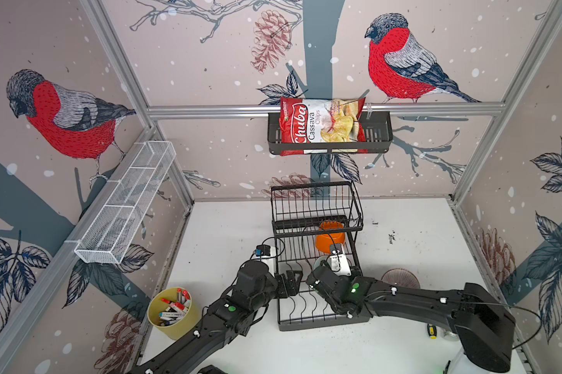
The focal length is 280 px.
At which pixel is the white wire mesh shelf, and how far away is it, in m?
(146, 167), 0.897 m
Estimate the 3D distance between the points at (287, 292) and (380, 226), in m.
0.568
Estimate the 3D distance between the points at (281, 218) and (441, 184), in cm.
71.5
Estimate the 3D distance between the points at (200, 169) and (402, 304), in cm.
95.7
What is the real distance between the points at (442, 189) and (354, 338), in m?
0.779
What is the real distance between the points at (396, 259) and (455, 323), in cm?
64.0
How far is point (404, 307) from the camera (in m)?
0.529
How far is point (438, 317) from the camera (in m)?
0.482
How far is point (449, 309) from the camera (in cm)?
47.9
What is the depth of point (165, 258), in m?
1.104
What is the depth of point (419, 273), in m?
0.999
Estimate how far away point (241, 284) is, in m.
0.621
